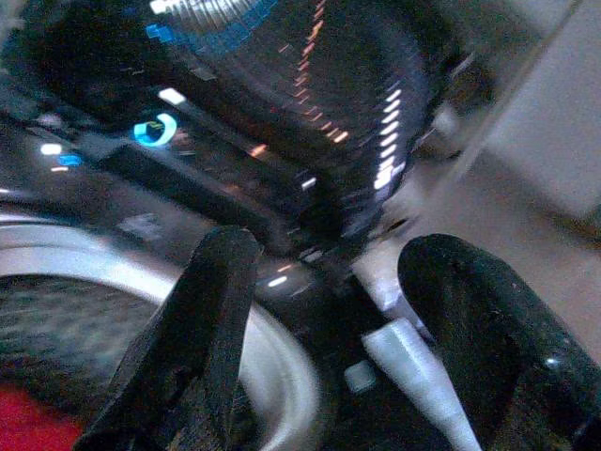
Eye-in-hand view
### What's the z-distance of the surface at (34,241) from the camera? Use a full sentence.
In camera coordinates, the surface at (34,241) has a depth of 38.4 centimetres.

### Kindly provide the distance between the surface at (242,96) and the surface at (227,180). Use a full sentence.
The distance separating the surface at (242,96) and the surface at (227,180) is roughly 11.1 centimetres.

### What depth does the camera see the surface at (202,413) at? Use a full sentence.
The distance between the lens and the surface at (202,413) is 6.2 centimetres.

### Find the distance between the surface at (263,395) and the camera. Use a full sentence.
The range from the camera to the surface at (263,395) is 44.3 centimetres.

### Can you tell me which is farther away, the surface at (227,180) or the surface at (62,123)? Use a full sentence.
Comparing how far the surface at (227,180) and the surface at (62,123) are from the camera, the farther is the surface at (227,180).

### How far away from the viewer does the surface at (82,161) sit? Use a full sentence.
The range from the camera to the surface at (82,161) is 39.4 centimetres.

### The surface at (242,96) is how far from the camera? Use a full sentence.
From where the picture was taken, the surface at (242,96) is about 48.1 centimetres away.

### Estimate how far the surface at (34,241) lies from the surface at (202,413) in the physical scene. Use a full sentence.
A straight line from the surface at (202,413) to the surface at (34,241) would be 41.0 centimetres long.

